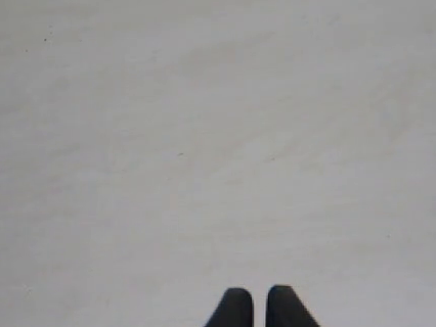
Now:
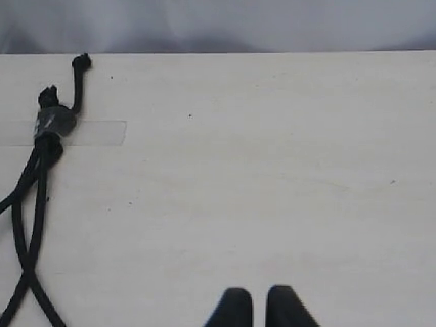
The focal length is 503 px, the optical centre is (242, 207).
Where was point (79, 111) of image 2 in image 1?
out of view
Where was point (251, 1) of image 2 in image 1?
out of view
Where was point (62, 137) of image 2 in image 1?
out of view
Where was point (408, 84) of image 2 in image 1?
out of view
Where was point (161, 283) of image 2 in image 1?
[90, 102]
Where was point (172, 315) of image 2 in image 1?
[106, 125]
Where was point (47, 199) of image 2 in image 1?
out of view
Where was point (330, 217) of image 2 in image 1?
[241, 5]
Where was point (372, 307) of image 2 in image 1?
[289, 73]
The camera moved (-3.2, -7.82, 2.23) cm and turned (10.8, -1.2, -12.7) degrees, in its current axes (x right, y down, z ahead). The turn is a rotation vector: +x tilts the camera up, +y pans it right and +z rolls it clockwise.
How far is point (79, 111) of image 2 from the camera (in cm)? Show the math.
Match in image 1: out of view, so can't triangulate
Depth ≈ 45.6 cm
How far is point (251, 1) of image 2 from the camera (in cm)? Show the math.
Match in image 1: out of view, so can't triangulate
Depth ≈ 45.9 cm
